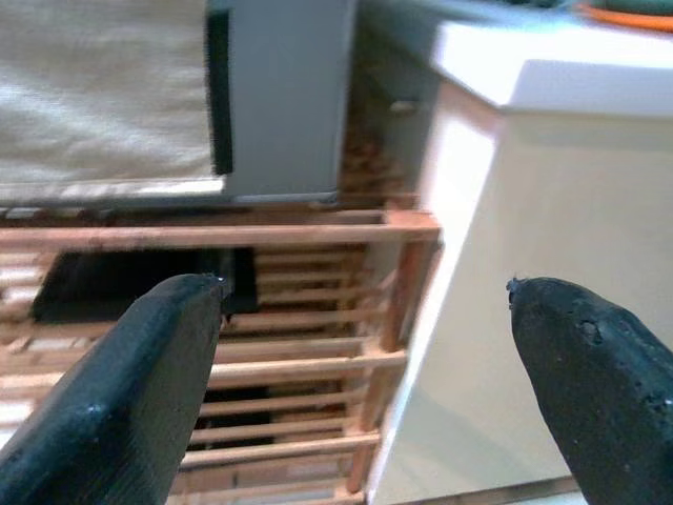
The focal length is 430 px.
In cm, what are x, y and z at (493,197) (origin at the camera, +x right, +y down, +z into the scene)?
(12.4, -4.2, 33.8)

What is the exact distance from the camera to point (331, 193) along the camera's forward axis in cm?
38.0

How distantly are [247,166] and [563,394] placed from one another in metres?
0.292

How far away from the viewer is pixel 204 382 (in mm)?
90

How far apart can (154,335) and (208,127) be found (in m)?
0.269

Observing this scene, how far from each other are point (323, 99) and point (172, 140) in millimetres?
115

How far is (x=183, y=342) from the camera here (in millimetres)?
75

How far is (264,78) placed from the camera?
29.8 cm

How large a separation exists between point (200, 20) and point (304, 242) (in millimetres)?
187

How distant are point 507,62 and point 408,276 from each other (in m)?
0.213

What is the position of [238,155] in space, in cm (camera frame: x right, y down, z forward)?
(-7.5, -7.2, 32.5)

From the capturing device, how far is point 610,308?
2.95 inches

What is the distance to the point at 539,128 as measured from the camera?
304 mm

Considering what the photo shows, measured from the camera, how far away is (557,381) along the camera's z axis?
0.266ft

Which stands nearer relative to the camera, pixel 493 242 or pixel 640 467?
pixel 640 467

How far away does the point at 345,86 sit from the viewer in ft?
1.076

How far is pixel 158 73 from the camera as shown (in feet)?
0.916

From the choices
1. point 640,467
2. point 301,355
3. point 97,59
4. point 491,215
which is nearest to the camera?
point 640,467

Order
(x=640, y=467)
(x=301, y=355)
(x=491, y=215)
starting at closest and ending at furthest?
(x=640, y=467) < (x=491, y=215) < (x=301, y=355)

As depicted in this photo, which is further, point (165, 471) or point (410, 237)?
point (410, 237)

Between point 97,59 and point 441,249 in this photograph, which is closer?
point 97,59

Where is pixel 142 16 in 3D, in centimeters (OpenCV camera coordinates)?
(-11.9, -14.2, 25.9)

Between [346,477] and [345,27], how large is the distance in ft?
2.273
